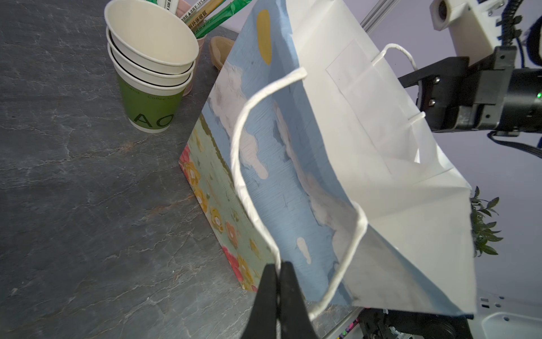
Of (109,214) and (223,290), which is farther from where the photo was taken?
(223,290)

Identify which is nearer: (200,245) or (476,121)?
(476,121)

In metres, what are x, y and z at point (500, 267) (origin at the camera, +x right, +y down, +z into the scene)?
(0.600, 0.248, 0.504)

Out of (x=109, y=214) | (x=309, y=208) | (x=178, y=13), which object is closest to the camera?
(x=309, y=208)

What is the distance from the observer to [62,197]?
0.222 meters

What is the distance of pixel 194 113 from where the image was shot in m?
0.363

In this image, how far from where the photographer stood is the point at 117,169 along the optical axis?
0.858 ft

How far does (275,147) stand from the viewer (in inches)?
5.45

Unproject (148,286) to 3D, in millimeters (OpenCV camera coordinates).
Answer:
(-152, 134, 230)

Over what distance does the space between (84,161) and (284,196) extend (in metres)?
0.274

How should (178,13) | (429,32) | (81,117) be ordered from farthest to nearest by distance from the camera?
(429,32), (178,13), (81,117)

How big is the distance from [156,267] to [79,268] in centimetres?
7.3

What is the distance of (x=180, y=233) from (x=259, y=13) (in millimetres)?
264

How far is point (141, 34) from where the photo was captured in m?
0.235

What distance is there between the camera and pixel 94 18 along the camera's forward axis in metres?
0.337

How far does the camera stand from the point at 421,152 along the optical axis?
0.174m

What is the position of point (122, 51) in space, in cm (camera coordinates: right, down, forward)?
(-15.3, -10.9, 19.2)

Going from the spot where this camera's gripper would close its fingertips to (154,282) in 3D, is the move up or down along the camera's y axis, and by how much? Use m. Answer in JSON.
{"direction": "down", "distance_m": 0.081}

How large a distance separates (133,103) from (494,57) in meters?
0.380

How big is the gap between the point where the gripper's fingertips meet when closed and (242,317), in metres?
0.232

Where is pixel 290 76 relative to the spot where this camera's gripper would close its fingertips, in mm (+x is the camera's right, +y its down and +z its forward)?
(9, -95, 5)

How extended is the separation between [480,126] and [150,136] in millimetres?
406

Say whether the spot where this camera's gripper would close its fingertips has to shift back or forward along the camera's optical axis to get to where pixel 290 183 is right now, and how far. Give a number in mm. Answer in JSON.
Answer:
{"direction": "forward", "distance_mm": 45}

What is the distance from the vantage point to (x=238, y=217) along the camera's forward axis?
0.713 ft

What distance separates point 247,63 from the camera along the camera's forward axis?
140mm

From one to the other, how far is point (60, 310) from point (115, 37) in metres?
0.256
